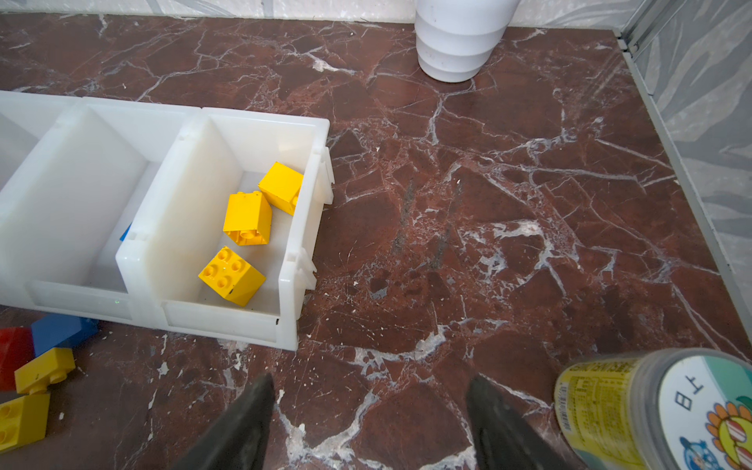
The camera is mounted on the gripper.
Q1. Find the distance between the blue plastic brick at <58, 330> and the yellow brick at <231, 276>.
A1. 0.166m

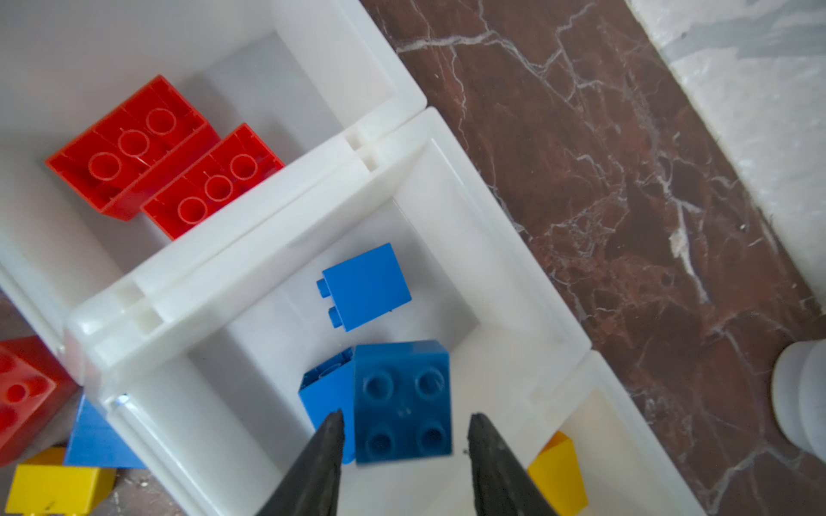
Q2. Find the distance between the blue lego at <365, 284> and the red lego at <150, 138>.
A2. 0.129m

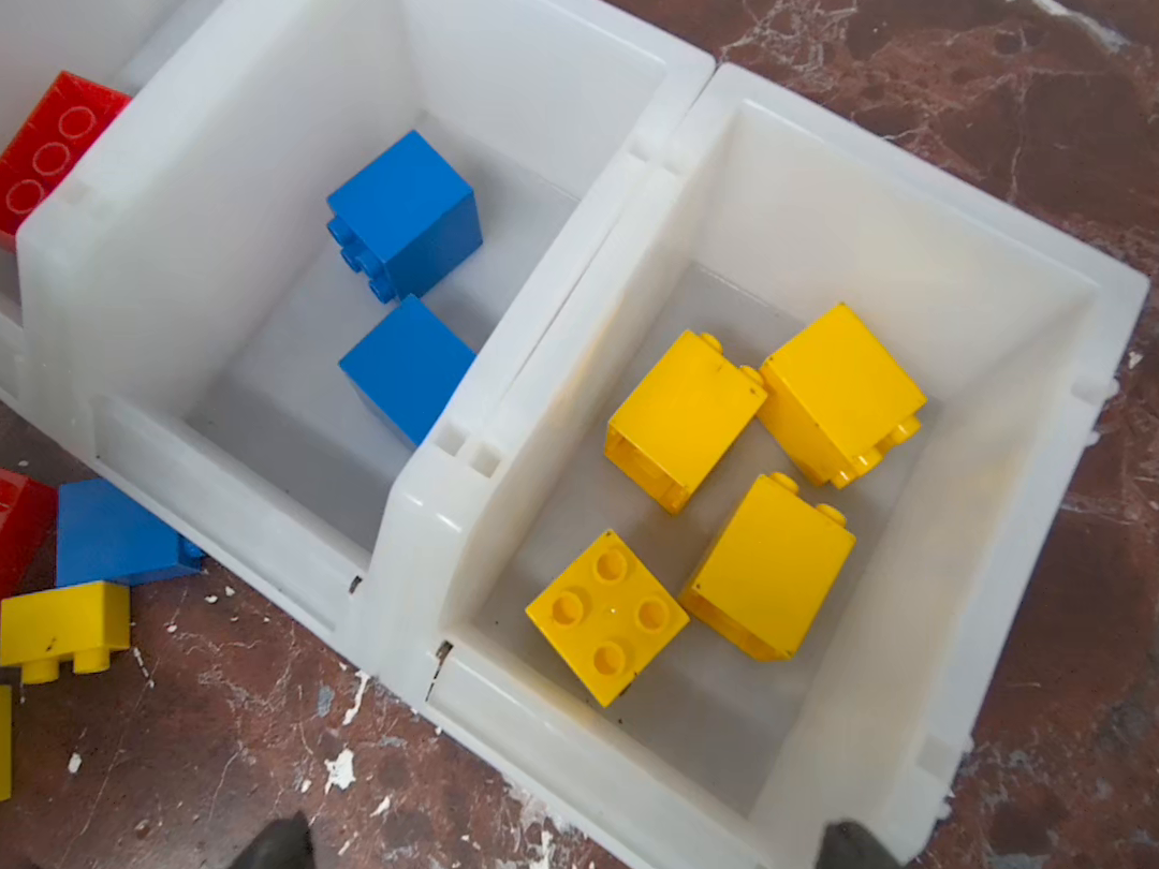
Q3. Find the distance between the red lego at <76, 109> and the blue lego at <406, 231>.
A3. 0.140m

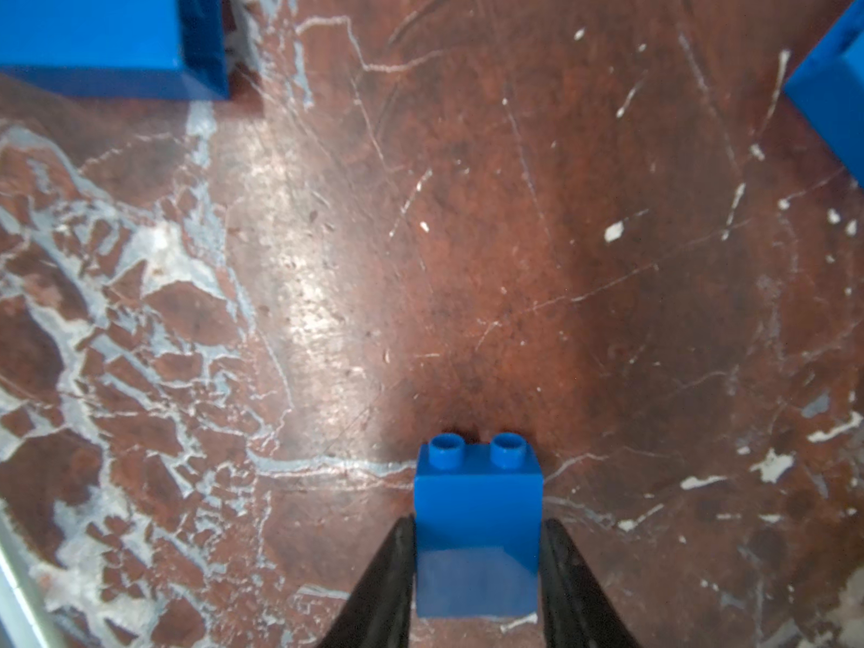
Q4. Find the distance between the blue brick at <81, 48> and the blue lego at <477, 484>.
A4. 0.115m

